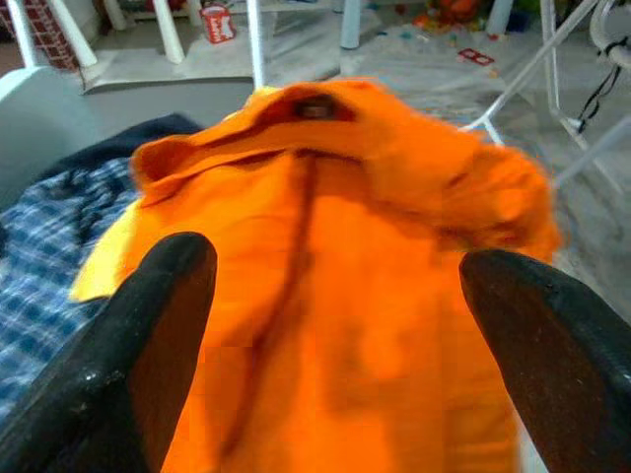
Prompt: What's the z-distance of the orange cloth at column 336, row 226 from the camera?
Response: Roughly 8.4in

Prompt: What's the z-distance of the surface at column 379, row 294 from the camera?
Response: Roughly 7.7in

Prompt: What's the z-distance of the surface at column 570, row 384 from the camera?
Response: Roughly 2.6in

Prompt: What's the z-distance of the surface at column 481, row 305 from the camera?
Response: Roughly 3.8in

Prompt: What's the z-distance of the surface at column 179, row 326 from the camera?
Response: Roughly 3.0in

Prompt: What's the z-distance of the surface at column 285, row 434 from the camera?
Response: Roughly 6.6in

